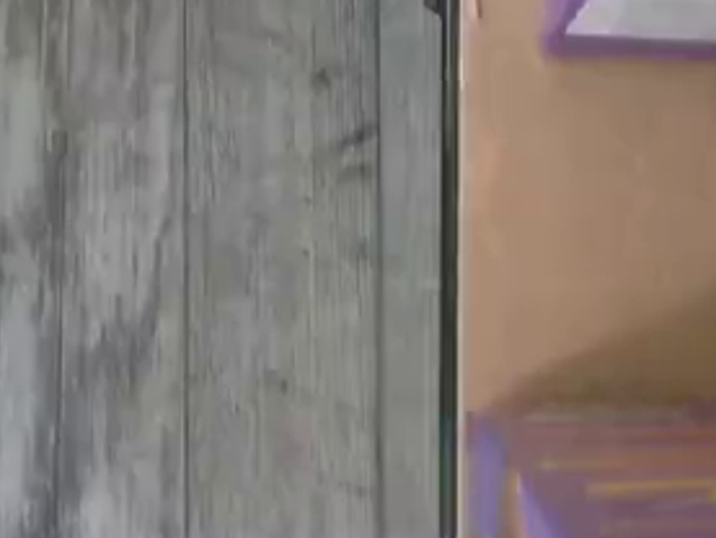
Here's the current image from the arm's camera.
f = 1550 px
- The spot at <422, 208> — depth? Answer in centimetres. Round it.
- 38 centimetres
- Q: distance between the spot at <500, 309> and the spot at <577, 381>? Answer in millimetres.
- 21 millimetres
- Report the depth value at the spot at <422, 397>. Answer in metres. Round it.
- 0.38 metres
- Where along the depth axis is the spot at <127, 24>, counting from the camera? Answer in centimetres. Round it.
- 38 centimetres
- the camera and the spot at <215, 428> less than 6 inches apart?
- Nope
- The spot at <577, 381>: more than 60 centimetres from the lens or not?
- Nope
